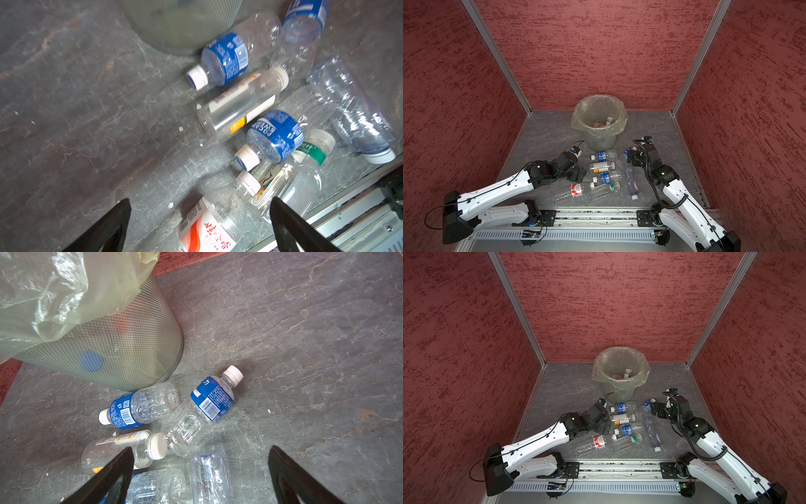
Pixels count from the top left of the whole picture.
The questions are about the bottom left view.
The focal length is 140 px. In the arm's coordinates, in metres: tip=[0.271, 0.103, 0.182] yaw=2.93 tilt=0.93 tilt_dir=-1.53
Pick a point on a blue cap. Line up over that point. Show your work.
Blue cap: at (90, 361)
Going straight down, the gripper lands at: (229, 446)
Offset right in the picture ~ -0.172 m
Offset up in the picture ~ 0.110 m
Picture right, in the arm's axes = (cos(yaw), sin(yaw)) = (cos(2.93), sin(2.93)) = (-0.978, 0.210)
Picture up, in the arm's axes = (-sin(yaw), cos(yaw)) = (-0.210, -0.978)
Move = offset right * picture right + offset up * picture up = -0.172 * (-0.978, 0.210) + 0.110 * (-0.210, -0.978) = (0.145, -0.144) m
Target = tip + move = (0.271, 0.103) + (0.145, -0.144) = (0.416, -0.041) m
Distance to move = sqrt(0.145**2 + (-0.144)**2) = 0.204 m
Already lined up (within 0.02 m)? 0.204 >= 0.02, so no
